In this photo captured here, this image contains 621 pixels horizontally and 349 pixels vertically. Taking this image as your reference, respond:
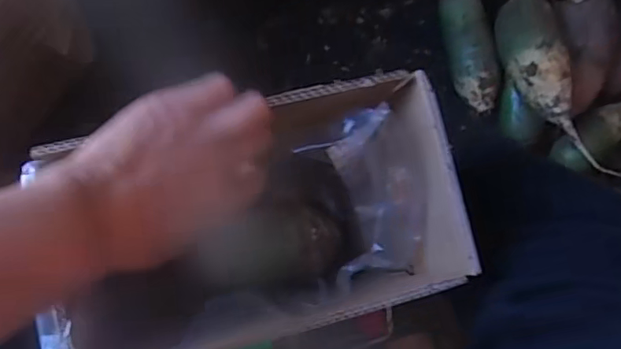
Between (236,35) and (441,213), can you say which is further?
(236,35)

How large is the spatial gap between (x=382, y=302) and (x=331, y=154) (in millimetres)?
101

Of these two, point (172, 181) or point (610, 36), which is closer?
point (172, 181)

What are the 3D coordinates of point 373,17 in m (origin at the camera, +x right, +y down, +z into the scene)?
(0.082, -0.214, 0.782)

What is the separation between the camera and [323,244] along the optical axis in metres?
0.481

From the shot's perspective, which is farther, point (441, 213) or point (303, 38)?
point (303, 38)

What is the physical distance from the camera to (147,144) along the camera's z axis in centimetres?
25.2

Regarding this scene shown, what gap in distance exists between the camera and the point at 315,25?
0.755 metres

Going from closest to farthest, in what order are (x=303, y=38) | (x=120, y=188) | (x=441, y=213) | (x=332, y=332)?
(x=120, y=188), (x=441, y=213), (x=332, y=332), (x=303, y=38)

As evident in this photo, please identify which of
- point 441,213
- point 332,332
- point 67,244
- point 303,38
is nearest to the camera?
point 67,244

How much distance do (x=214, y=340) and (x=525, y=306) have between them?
19.2cm

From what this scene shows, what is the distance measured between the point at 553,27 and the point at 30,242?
700 mm

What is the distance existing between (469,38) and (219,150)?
21.86 inches

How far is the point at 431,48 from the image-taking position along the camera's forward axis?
31.07 inches

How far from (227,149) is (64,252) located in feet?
0.340

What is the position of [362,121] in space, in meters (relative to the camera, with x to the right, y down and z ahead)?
(0.032, -0.033, 0.357)

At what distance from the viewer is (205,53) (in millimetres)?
700

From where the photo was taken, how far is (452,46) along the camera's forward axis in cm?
76.8

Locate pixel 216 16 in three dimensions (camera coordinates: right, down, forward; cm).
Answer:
(-12.5, -20.3, 69.7)

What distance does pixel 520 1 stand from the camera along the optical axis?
738 mm

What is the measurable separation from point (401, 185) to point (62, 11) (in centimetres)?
38.6

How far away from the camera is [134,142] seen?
252 mm

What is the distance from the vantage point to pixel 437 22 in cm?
79.2
